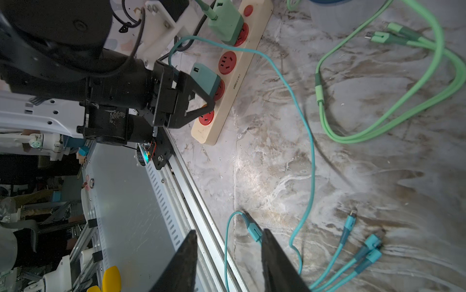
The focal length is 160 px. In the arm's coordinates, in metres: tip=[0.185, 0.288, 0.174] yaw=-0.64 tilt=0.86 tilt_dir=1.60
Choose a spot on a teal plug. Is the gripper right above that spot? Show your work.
Teal plug: pixel (204, 76)
Going straight down, the gripper lands at: (298, 202)
Gap right in the image ~ -0.108 m
Gap up in the image ~ 0.174 m
Image right, in the arm's axes = (cos(yaw), sin(yaw)) = (cos(-0.64), sin(-0.64)) = (0.802, -0.597)
Image up, in the arm's axes = (-sin(yaw), cos(yaw)) = (0.597, 0.802)
Move = gap right * image right + gap up * image up = -0.108 * (0.802, -0.597) + 0.174 * (0.597, 0.802) = (0.017, 0.204) m
Goal = tip + move = (0.185, 0.288) + (0.017, 0.204) = (0.202, 0.492) m
Distance to move = sqrt(0.017**2 + 0.204**2) = 0.205 m
Lined up (within 0.02 m)? 0.205 >= 0.02, so no
